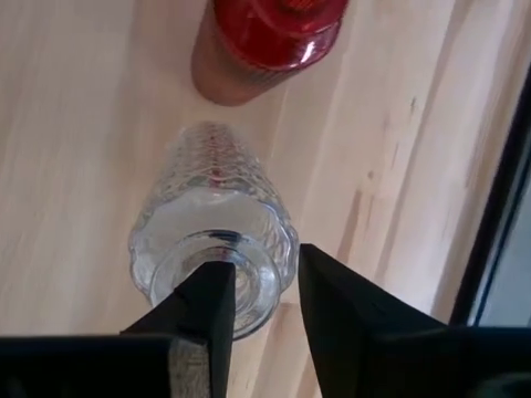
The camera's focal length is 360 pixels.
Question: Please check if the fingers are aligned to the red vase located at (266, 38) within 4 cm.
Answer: nope

